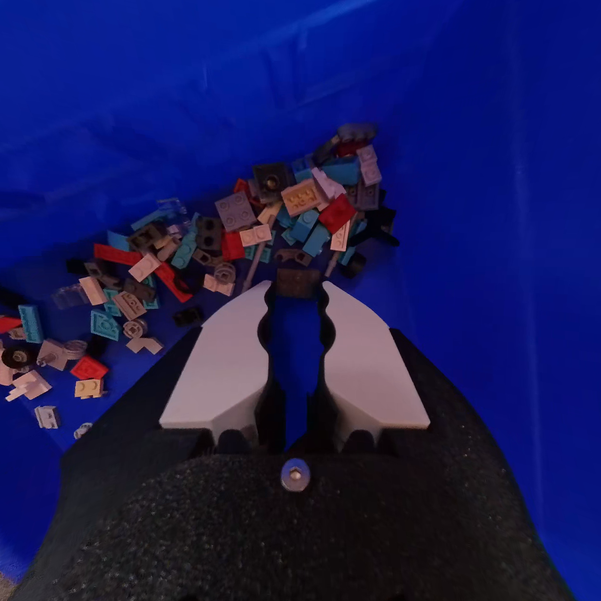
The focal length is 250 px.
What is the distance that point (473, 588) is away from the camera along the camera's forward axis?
38 mm

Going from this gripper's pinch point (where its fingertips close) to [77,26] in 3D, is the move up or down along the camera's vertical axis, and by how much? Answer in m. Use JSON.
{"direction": "up", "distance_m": 0.035}

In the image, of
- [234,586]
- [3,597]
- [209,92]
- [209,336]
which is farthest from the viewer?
[3,597]

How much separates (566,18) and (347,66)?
0.045 meters

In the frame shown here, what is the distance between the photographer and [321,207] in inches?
4.86

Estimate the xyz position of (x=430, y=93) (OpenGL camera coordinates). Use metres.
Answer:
(0.042, 0.066, -0.080)

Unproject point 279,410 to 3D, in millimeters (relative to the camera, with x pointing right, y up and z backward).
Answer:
(-14, -73, -167)

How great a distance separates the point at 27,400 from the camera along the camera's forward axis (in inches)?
6.61

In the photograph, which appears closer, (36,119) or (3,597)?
(36,119)

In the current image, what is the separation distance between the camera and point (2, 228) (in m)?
0.097

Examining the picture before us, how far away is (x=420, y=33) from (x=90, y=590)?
13.3 centimetres

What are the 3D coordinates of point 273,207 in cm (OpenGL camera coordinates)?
(-1.4, 4.7, -12.8)

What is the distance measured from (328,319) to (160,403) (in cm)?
6.2

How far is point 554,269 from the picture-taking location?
0.062m

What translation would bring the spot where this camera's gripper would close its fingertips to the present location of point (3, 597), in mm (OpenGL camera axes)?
(-251, -261, -70)

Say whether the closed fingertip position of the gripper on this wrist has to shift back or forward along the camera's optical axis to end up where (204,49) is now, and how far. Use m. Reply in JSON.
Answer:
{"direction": "back", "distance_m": 0.094}

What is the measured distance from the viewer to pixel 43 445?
173 mm

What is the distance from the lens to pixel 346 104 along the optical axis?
8.8 cm

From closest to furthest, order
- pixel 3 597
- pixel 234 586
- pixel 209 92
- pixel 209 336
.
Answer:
1. pixel 234 586
2. pixel 209 92
3. pixel 209 336
4. pixel 3 597

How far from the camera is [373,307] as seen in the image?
0.150m

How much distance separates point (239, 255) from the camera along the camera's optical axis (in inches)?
5.19

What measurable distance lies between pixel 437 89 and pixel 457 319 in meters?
0.083

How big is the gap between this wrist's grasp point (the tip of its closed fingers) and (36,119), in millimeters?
110

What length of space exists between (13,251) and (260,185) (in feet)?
0.404

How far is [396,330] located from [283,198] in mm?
76

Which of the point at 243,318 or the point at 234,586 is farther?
the point at 243,318

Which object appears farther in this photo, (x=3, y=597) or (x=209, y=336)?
(x=3, y=597)
